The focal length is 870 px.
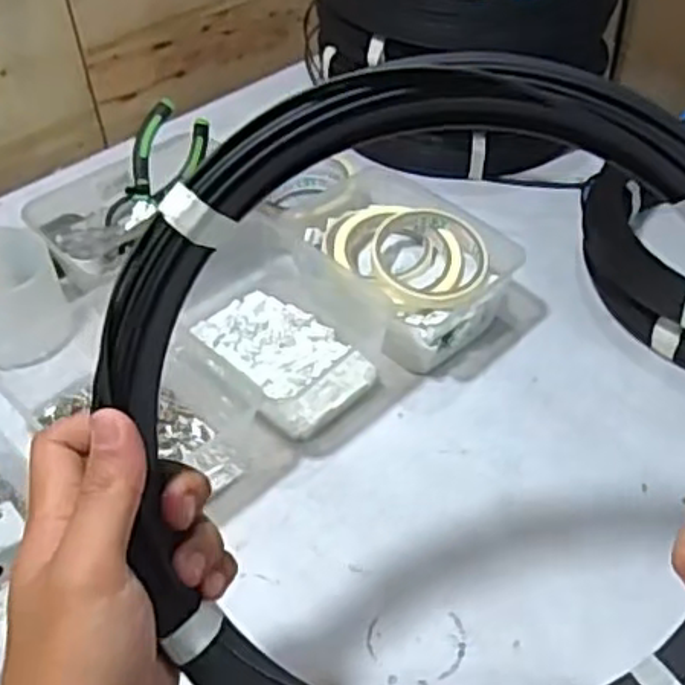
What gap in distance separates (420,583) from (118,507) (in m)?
0.285

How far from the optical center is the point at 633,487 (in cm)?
56.4

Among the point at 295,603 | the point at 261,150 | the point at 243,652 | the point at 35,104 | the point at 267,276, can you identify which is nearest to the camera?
the point at 261,150

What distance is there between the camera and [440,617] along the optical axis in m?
0.520

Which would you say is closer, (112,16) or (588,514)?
(588,514)

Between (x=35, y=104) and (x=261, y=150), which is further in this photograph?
(x=35, y=104)

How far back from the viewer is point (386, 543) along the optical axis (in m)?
0.561

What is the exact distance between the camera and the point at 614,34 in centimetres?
156.1

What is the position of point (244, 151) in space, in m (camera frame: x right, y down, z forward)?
(-0.033, -0.065, 0.316)

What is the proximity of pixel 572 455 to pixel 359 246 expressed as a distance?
0.773 ft

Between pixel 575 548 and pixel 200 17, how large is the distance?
774mm

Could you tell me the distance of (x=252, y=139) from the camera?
31.4 cm

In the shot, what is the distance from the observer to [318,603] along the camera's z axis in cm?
52.9

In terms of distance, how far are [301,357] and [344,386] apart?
47mm

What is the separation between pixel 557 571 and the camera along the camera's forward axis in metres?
0.531

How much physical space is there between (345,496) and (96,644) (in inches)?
12.72

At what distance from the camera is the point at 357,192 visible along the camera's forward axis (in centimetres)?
76.9

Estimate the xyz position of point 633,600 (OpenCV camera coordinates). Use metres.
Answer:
(0.177, 0.156, 0.504)

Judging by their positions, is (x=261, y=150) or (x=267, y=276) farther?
(x=267, y=276)

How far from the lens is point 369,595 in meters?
0.533

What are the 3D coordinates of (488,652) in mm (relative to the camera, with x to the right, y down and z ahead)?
(87, 185, 500)

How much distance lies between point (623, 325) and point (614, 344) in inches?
0.90

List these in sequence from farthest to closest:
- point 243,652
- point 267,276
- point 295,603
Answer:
point 267,276 > point 295,603 > point 243,652
